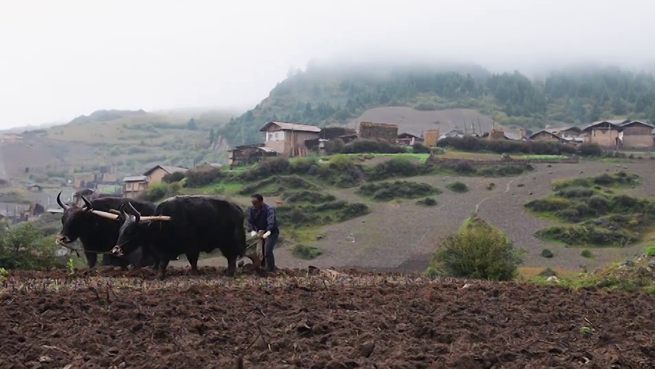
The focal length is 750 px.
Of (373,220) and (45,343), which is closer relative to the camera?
(45,343)

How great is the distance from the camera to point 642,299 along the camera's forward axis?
54.4 feet

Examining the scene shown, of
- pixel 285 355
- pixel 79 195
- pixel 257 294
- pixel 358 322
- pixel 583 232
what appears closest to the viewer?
pixel 285 355

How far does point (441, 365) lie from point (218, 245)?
38.0 ft

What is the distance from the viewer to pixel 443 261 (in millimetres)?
34260

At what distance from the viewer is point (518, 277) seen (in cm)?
3268

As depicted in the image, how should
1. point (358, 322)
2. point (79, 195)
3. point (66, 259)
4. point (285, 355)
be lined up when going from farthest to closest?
point (66, 259), point (79, 195), point (358, 322), point (285, 355)

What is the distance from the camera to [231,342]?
977 centimetres

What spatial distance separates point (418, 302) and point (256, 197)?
21.4 feet

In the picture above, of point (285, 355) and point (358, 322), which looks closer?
point (285, 355)

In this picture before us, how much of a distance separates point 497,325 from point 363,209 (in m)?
64.6

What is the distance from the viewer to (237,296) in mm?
13658

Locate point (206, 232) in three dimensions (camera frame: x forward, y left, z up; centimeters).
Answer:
(1903, 307, -121)

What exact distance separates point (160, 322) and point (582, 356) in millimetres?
5833

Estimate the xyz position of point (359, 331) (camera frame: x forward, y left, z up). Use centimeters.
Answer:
(1049, -44, -207)

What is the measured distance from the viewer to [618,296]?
17.0m

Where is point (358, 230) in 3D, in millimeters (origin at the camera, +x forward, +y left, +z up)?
(69573, -2882, -4306)

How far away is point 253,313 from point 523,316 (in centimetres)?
449

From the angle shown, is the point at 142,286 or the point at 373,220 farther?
the point at 373,220

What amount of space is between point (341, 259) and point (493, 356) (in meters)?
52.7

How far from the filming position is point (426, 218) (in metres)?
73.0

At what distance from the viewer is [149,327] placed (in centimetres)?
1058

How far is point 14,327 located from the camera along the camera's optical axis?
10418mm
